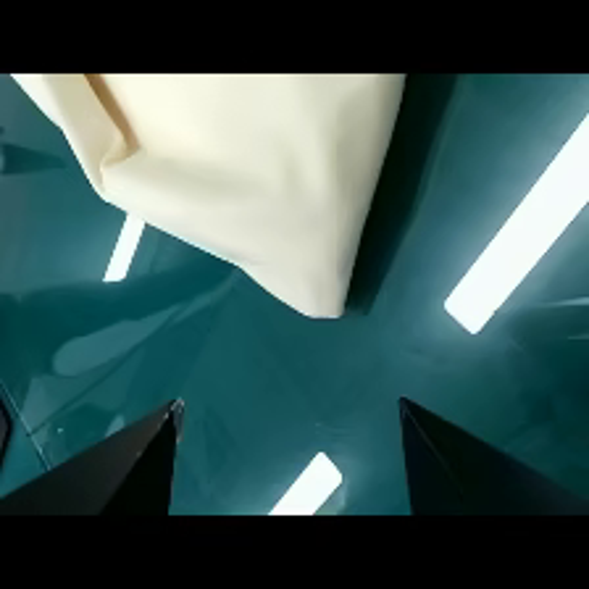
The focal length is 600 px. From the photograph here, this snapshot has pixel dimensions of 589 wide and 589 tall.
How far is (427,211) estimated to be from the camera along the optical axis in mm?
195

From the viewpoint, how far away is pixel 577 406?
0.572 ft

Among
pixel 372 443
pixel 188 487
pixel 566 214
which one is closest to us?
pixel 566 214

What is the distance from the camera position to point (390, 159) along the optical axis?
20.2cm

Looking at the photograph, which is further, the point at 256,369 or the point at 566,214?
the point at 256,369

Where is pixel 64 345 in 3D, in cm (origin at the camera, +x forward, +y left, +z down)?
(39.7, 12.6, 1.2)

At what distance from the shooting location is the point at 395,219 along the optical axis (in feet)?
0.670

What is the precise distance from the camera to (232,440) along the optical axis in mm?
289

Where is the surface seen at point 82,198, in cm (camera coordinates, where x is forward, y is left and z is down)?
(34.7, 9.9, -7.4)

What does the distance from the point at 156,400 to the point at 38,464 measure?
18.3cm

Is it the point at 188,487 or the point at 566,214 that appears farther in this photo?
the point at 188,487

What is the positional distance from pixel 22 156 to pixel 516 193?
32.3 centimetres

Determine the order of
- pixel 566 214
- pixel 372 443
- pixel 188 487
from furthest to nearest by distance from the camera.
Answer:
pixel 188 487 > pixel 372 443 > pixel 566 214

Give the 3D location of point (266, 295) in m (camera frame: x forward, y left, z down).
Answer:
(0.255, -0.005, -0.013)

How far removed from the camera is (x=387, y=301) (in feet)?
0.696

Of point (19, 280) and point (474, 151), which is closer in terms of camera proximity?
point (474, 151)

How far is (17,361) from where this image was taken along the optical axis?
0.456 meters

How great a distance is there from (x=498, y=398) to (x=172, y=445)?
0.104 metres

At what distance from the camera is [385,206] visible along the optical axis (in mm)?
206

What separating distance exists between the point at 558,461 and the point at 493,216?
0.076 m

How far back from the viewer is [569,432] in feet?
0.581

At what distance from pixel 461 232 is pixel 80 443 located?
304mm

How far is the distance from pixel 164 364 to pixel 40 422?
0.176 metres
